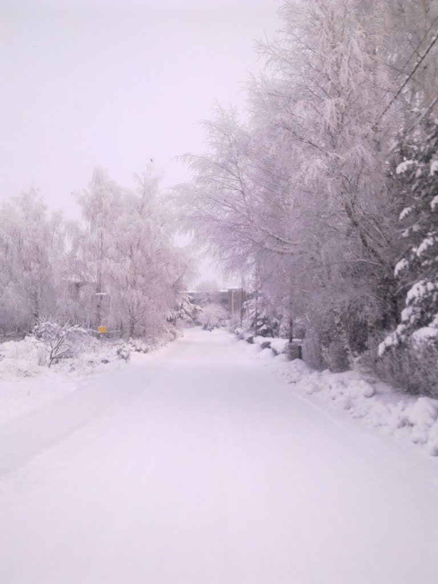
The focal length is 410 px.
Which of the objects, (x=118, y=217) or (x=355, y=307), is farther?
(x=118, y=217)

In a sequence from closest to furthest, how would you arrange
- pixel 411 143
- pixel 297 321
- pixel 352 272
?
pixel 411 143, pixel 352 272, pixel 297 321

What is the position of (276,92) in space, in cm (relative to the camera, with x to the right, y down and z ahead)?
(129, -444, 919)

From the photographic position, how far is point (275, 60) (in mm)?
9297

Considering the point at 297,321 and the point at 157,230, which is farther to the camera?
the point at 157,230

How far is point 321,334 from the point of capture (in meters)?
12.2

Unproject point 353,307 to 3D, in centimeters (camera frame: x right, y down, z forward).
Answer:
(308, 36, 941)

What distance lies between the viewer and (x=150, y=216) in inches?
969

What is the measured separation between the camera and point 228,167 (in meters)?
11.0

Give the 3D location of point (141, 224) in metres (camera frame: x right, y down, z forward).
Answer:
(-4.35, -3.77, 23.02)

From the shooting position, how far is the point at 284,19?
9.22 m

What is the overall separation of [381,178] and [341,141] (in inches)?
43.1

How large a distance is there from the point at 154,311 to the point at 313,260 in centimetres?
1530

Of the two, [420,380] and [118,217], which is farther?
[118,217]

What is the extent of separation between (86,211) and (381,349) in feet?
70.6

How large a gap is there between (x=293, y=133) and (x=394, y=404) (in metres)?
5.76

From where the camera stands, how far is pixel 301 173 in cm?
811

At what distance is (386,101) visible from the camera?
8898mm

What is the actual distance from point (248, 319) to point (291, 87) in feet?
106

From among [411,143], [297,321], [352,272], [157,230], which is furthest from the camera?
[157,230]

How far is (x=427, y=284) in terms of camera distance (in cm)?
613

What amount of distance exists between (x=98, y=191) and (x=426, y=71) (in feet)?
64.5

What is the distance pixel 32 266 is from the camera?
24.5m
